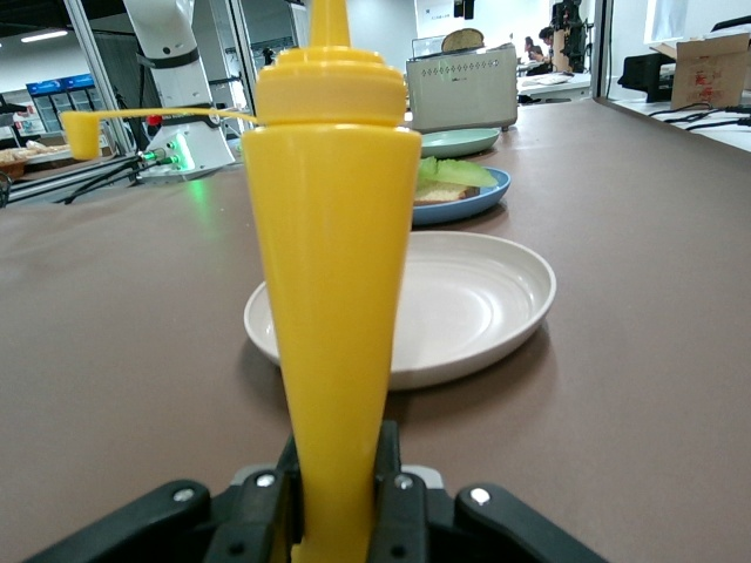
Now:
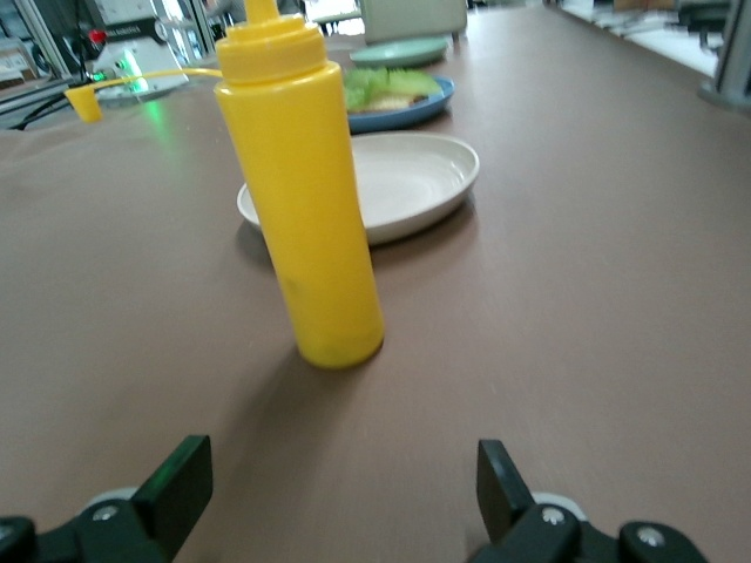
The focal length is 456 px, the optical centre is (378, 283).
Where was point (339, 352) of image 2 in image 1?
out of view
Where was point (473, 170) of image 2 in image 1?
[549, 292]
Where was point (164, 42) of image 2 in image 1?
[216, 126]
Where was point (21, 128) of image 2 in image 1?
[68, 201]
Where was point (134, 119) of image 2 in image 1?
[173, 197]
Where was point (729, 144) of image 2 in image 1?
out of view
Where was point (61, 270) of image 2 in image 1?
[33, 379]
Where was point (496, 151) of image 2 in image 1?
[567, 258]
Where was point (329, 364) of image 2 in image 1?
out of view
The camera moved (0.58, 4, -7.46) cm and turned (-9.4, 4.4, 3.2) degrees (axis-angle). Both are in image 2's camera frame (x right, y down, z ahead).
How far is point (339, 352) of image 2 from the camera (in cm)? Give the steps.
Match in image 1: out of view, so can't triangulate
Depth ≈ 21.9 cm
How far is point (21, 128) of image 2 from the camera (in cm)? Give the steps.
Match in image 1: (68, 201)
Lens distortion: small
With the camera's turn undone = (68, 201) rotated by (9.4, -4.4, -3.2) degrees = (-8, 134)
Parallax in x = -8 − 21 = -29 px
Pixels from centre = -8 − 378 = -386 px
Depth = (focal length × move right − pixels from centre × move ahead) / parallax = (456 × 0.58 − (-386) × (-7.46)) / (-29) = (264.48 − 2879.56) / (-29) = -2615.08 / (-29) = 90.2 cm
